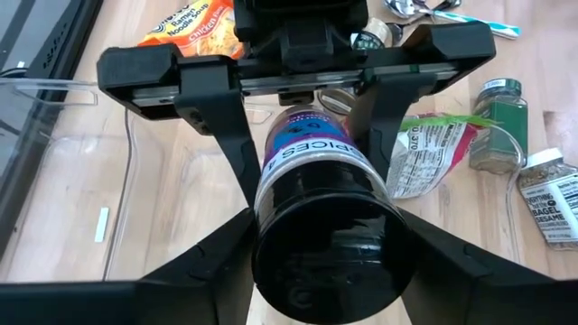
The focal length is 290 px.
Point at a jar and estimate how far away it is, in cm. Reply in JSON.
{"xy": [548, 176], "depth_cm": 31.2}
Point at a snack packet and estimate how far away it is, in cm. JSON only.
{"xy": [197, 28], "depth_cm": 36.1}
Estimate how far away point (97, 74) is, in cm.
12.1
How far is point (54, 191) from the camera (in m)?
0.346
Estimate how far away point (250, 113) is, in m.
0.378
